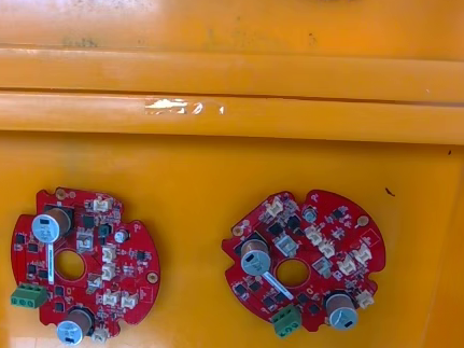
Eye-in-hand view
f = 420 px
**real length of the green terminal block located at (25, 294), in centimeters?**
Best guess, 2.0 centimeters.

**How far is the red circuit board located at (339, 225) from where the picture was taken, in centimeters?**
It's about 23.6 centimeters away.

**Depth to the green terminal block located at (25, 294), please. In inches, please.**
Its depth is about 9.7 inches.

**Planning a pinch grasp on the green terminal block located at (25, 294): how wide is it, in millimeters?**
Just about 14 millimeters.

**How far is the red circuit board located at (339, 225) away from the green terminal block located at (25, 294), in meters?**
Straight line: 0.185 meters.

